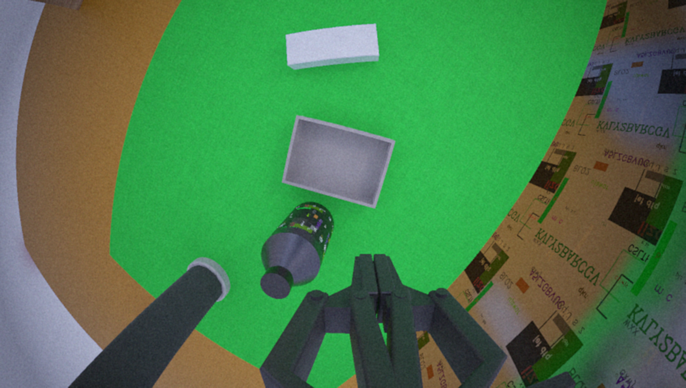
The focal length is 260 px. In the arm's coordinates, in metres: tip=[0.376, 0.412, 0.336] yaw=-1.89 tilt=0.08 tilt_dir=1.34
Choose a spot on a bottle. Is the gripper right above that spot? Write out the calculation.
Bottle: at (296, 249)
Going straight down, the gripper lands at: (370, 173)
Error right in the image ≈ -0.073 m
Error up in the image ≈ -0.056 m
Image right, in the arm's axes = (cos(yaw), sin(yaw)) = (cos(-1.89), sin(-1.89)) = (-0.314, -0.949)
Image up, in the arm's axes = (-sin(yaw), cos(yaw)) = (0.949, -0.314)
Move = error right × image right + error up × image up = -0.073 × (-0.314, -0.949) + (-0.056) × (0.949, -0.314) = (-0.030, 0.087) m
New position = tip + move = (0.376, 0.412) + (-0.030, 0.087) = (0.346, 0.499) m
Length of the move = √((-0.030)² + 0.087²) = 0.092 m
Lined up (within 0.02 m)? 0.092 ≥ 0.02, so no
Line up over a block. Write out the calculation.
Block: at (332, 46)
Going straight down, the gripper lands at: (370, 173)
Error right in the image ≈ -0.049 m
Error up in the image ≈ 0.168 m
Image right, in the arm's axes = (cos(yaw), sin(yaw)) = (cos(-1.89), sin(-1.89)) = (-0.314, -0.949)
Image up, in the arm's axes = (-sin(yaw), cos(yaw)) = (0.949, -0.314)
Move = error right × image right + error up × image up = -0.049 × (-0.314, -0.949) + 0.168 × (0.949, -0.314) = (0.175, -0.006) m
New position = tip + move = (0.376, 0.412) + (0.175, -0.006) = (0.551, 0.406) m
Length of the move = √(0.175² + (-0.006)²) = 0.175 m
Lined up to begin with (within 0.02 m)? 0.175 ≥ 0.02, so no
